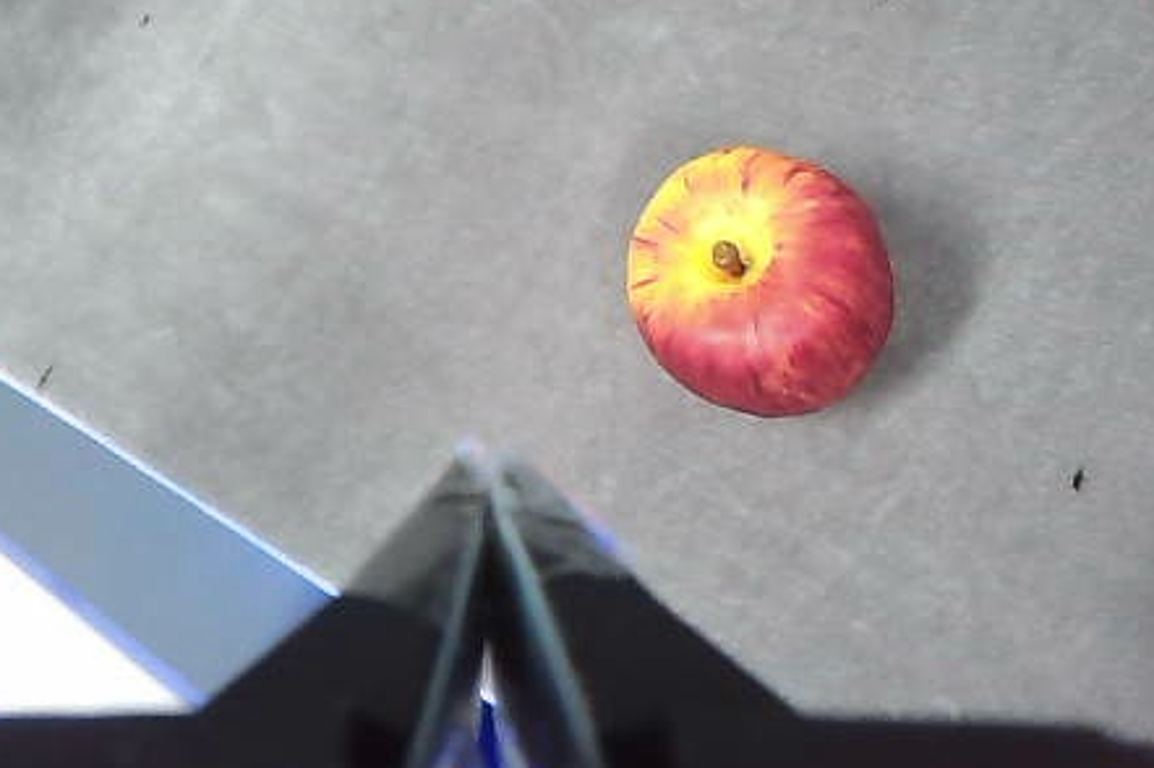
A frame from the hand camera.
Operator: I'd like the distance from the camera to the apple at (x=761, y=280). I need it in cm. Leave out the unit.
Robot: 30.0
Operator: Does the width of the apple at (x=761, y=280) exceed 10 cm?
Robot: nope
